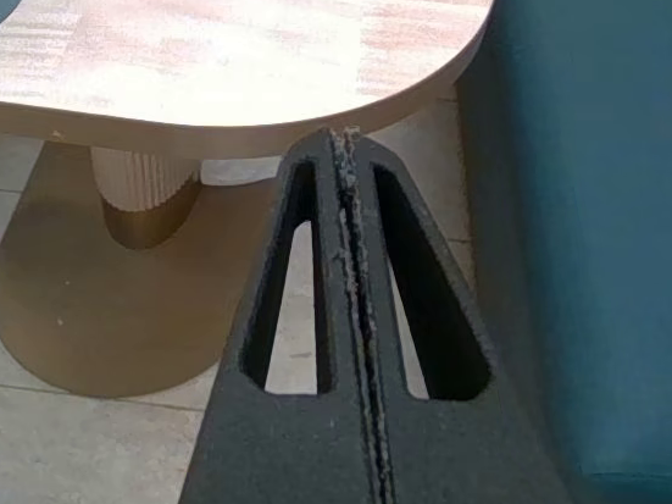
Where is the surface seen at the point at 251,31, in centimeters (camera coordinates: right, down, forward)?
(-3.8, -9.8, 33.8)

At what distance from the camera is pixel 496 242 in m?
0.87

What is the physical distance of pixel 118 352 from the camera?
0.98 m

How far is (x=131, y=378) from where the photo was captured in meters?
0.96

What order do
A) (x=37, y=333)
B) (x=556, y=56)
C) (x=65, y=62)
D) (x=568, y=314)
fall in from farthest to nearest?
1. (x=37, y=333)
2. (x=556, y=56)
3. (x=568, y=314)
4. (x=65, y=62)

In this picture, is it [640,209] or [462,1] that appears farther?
[640,209]

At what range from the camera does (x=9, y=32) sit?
33.2 centimetres

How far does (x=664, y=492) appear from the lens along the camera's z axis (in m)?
0.59

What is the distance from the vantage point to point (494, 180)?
889mm

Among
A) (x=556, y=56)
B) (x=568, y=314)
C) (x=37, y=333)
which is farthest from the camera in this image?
(x=37, y=333)

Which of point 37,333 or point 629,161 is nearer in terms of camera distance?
point 629,161

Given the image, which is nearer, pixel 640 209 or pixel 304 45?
pixel 304 45

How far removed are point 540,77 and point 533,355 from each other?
30.7 centimetres

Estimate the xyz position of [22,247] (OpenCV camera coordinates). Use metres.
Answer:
(-0.442, -0.006, 1.064)

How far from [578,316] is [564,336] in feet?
0.07

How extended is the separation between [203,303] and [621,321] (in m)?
0.56

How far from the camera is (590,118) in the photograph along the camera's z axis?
0.79 meters

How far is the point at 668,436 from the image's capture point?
0.59 metres

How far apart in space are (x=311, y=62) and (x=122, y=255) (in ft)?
2.63

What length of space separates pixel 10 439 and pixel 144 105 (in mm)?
733

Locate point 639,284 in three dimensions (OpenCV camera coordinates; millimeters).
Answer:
(248, 26, 670)

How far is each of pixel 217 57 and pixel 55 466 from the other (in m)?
0.71

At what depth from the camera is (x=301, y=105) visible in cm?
30.9
